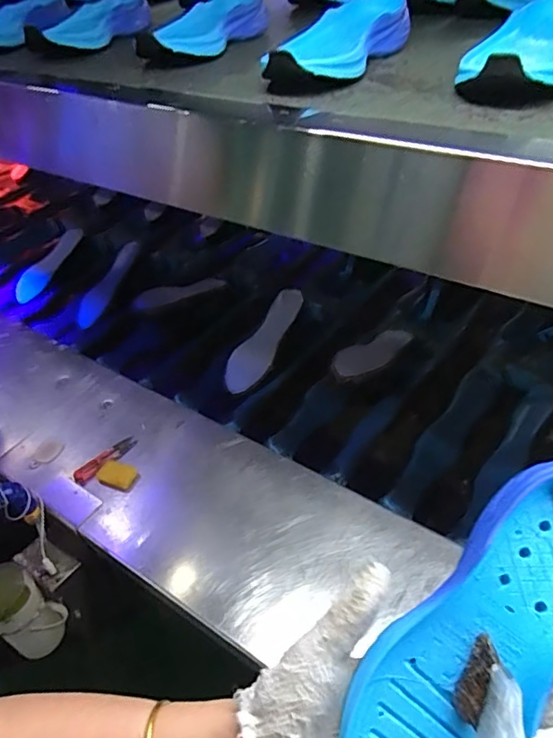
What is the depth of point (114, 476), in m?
0.737
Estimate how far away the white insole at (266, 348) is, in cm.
94.8
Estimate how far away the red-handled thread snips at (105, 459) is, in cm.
76.6
